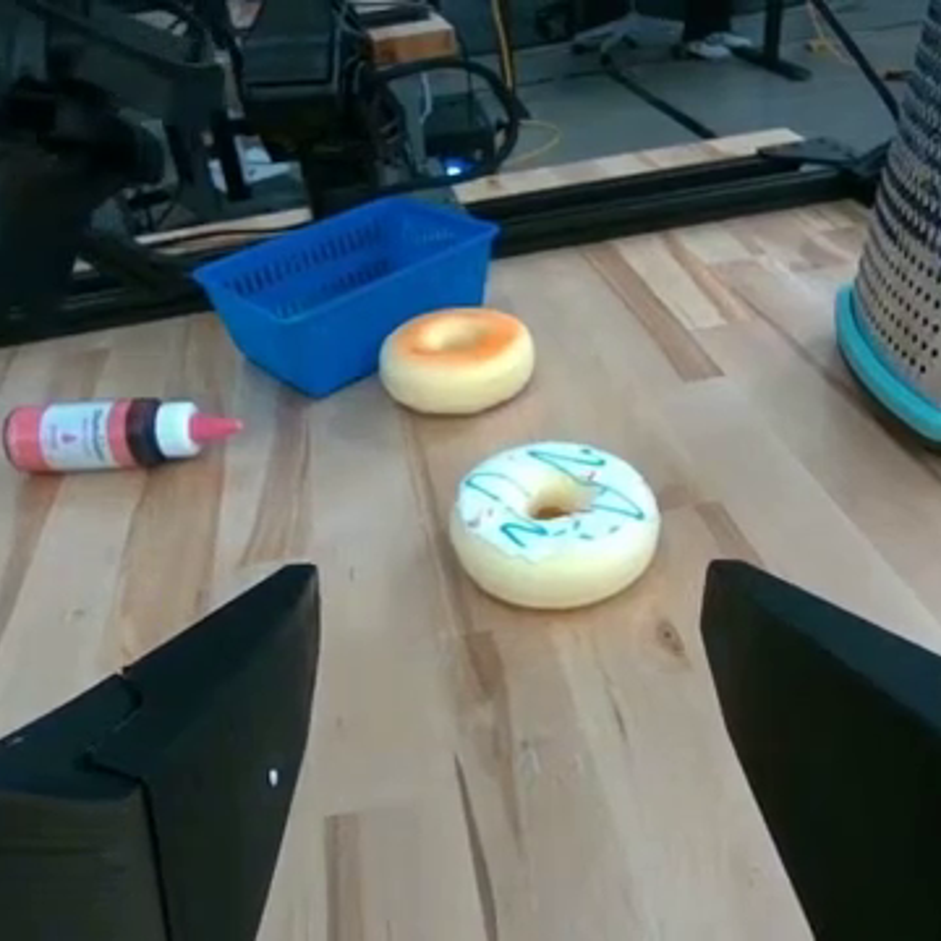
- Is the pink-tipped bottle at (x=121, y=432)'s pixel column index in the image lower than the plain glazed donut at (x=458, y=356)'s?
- yes
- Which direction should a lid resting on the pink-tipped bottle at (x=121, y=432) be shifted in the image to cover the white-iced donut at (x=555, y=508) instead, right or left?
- right
